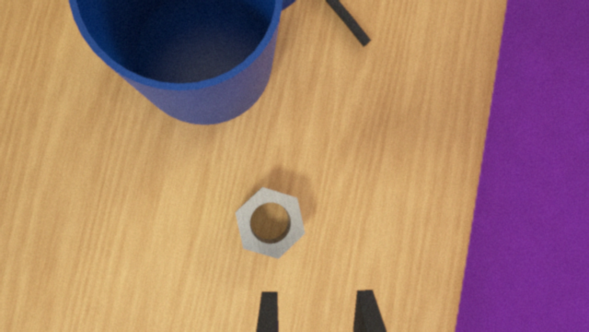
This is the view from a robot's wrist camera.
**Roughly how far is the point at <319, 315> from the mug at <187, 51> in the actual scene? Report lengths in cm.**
19.4

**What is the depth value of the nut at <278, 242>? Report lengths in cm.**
22.5

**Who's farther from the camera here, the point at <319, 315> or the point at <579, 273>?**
point at <579, 273>

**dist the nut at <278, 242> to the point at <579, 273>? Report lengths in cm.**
54.2

